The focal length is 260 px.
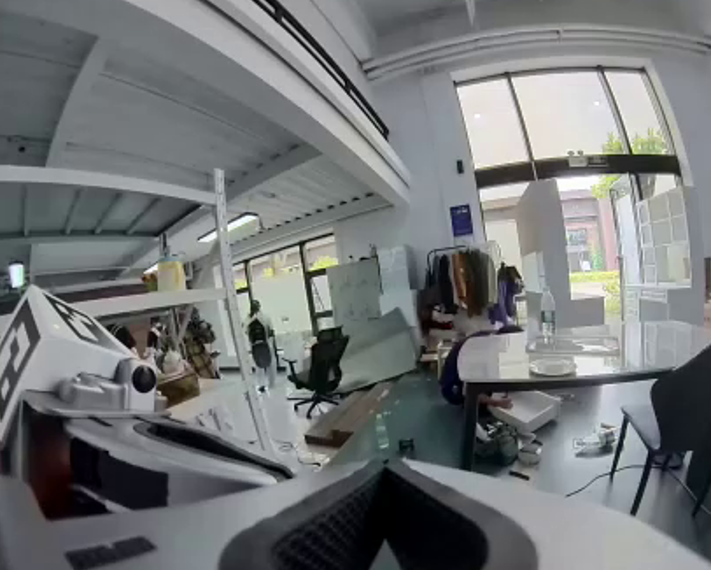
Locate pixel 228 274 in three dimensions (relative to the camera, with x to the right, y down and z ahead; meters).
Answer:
(-0.552, -0.056, 1.121)

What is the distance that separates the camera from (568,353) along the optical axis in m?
0.75

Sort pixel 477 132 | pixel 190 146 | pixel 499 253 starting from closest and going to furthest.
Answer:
pixel 190 146 → pixel 499 253 → pixel 477 132

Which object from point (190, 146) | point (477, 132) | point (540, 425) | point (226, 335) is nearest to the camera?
point (540, 425)

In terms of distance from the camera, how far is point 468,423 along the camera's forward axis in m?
0.74

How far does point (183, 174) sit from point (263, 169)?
87.1 centimetres

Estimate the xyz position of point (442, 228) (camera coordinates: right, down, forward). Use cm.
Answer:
(128.5, -86.9, 386.1)

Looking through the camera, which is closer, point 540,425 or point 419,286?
point 540,425

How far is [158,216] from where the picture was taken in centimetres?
119.9

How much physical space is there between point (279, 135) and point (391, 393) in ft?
9.18

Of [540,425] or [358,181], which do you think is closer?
[540,425]

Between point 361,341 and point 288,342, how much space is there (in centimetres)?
166.9

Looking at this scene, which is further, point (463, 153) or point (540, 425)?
point (463, 153)

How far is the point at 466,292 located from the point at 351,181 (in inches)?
86.87

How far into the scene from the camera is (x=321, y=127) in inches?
77.38

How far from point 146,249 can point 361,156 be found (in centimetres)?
406.1

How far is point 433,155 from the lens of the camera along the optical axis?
393.8 centimetres

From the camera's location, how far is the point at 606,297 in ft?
11.02

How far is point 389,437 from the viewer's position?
1.77m

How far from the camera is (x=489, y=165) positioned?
12.357 feet

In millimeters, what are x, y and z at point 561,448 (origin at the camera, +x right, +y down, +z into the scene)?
(1186, 912, 1070)

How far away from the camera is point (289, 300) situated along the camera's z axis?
538.8 cm

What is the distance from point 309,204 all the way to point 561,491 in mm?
4567
